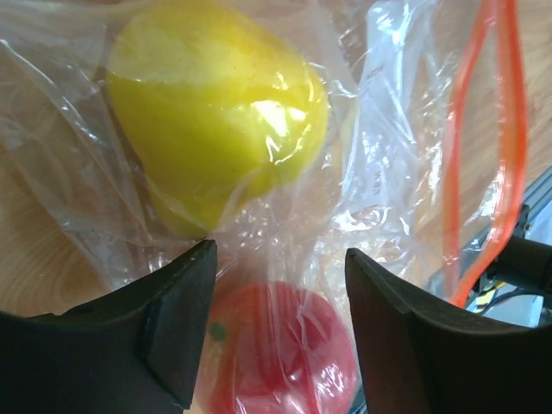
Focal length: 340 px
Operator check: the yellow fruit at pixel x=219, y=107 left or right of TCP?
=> With the gripper as reference, the yellow fruit at pixel x=219, y=107 sits to the left.
